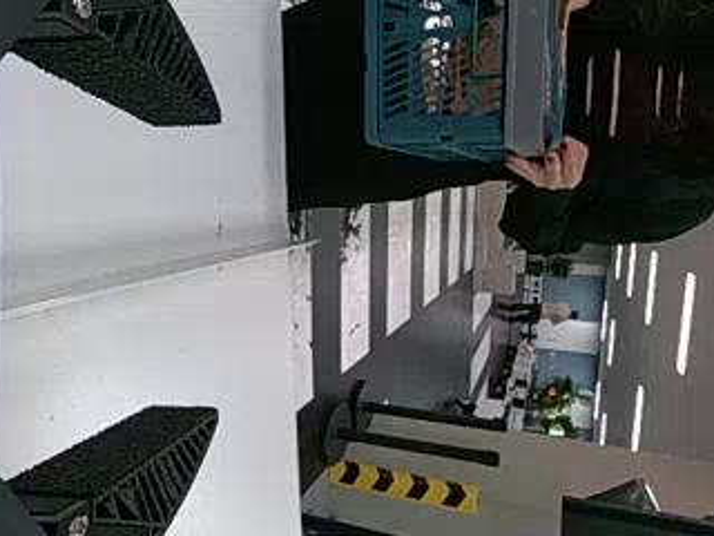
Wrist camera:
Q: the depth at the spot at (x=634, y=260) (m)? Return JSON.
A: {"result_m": 9.40}
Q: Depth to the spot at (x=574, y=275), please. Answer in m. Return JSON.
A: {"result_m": 13.60}
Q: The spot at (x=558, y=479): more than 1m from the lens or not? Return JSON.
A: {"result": true}
